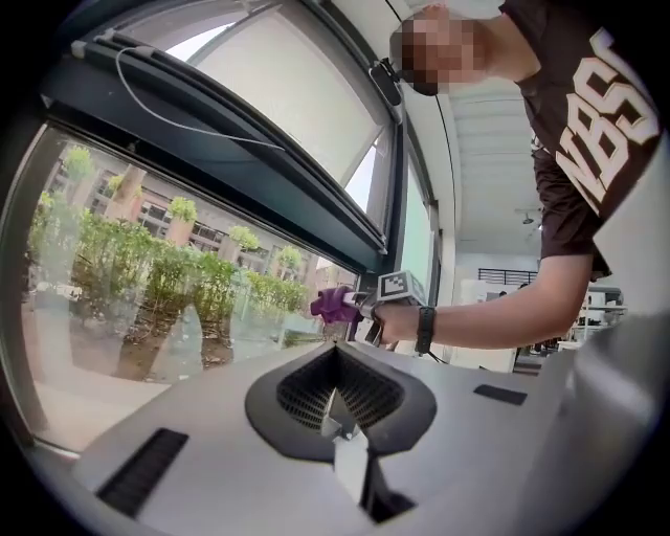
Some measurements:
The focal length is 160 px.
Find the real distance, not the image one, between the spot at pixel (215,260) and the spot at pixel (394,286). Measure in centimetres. I'd say 31.9 centimetres.
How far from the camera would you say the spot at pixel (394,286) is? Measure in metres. Maybe 0.269 metres.
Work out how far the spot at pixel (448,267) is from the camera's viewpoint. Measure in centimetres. 227.7 centimetres, roughly.
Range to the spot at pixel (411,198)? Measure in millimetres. Close to 1104 millimetres.
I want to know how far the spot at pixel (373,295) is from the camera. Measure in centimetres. It's about 29.7 centimetres away.
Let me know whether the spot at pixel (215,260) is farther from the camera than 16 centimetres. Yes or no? yes
